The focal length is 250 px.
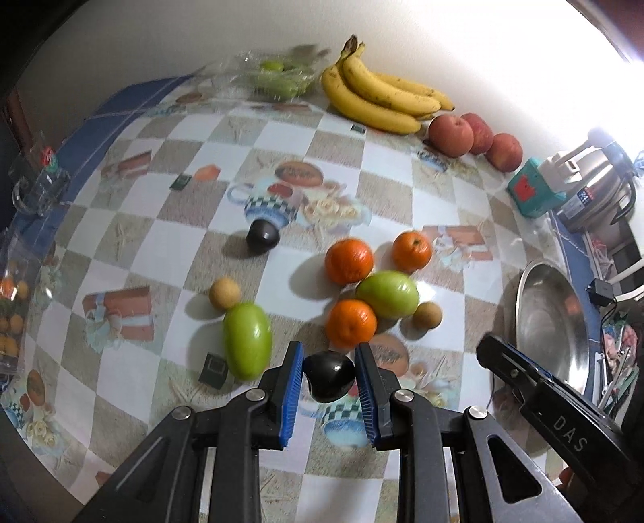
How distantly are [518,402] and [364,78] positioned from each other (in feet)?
1.532

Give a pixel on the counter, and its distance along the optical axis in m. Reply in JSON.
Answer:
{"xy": [282, 141], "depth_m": 0.266}

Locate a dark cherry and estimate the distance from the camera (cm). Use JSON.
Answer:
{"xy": [329, 376], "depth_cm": 11.1}

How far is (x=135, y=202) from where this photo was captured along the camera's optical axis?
208 mm

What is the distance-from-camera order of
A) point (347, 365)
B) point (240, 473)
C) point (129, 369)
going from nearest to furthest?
point (240, 473)
point (347, 365)
point (129, 369)

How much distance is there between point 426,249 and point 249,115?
0.294 m

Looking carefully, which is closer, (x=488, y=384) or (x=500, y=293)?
(x=488, y=384)

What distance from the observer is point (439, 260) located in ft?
0.791

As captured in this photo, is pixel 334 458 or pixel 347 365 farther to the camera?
pixel 334 458

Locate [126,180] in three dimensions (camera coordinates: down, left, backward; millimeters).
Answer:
(-130, 251, -215)

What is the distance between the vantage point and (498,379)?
0.668ft

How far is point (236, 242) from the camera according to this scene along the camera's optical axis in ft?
0.693

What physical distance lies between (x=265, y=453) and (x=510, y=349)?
0.186 meters

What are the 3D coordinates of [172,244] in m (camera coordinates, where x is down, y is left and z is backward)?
(-0.037, 0.146, -0.200)

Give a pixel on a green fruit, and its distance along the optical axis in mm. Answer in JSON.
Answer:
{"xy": [387, 295], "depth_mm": 181}

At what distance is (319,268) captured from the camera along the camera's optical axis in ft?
0.708

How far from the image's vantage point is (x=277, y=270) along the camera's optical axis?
209 mm

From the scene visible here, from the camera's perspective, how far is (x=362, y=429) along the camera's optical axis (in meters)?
0.170

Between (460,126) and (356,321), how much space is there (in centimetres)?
33.7

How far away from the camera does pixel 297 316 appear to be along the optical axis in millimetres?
197
